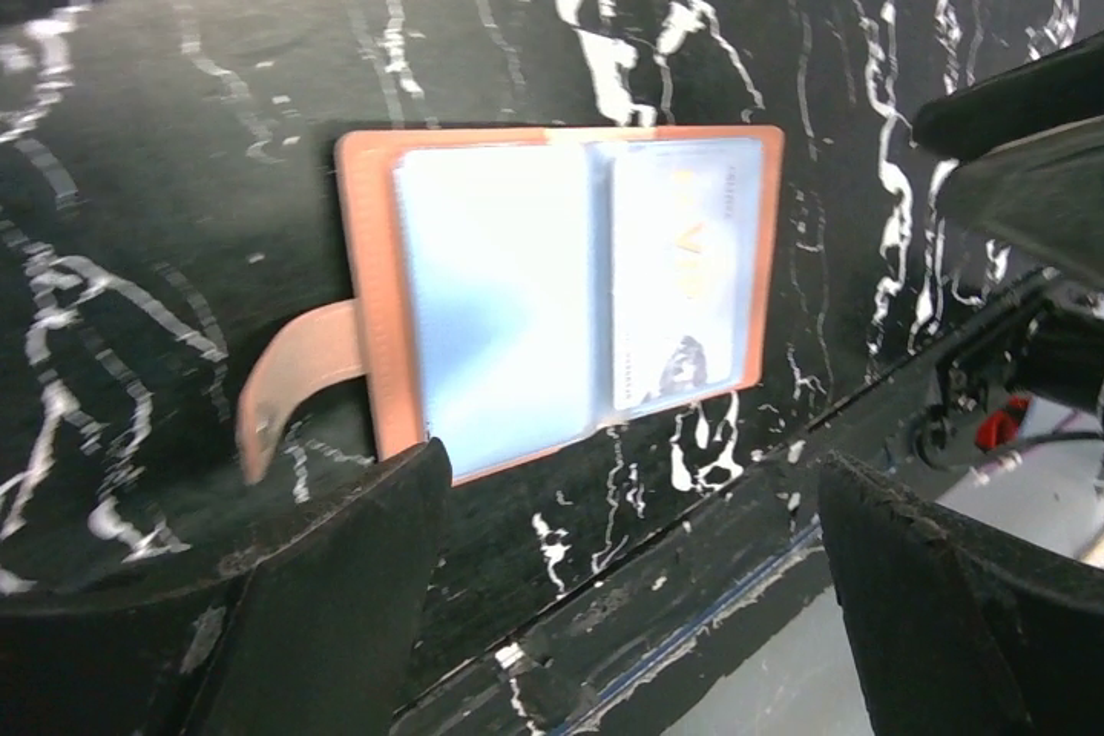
Along whichever side is longest, how long is the pale credit card at [684, 207]?
Answer:
That's around 9.3 cm.
In this picture, how far from the camera is the card holder at [561, 249]?
Answer:
20.0 cm.
What's the range from the camera to the pale credit card at [684, 207]?
Answer:
The pale credit card at [684, 207] sits about 22.3 cm away.
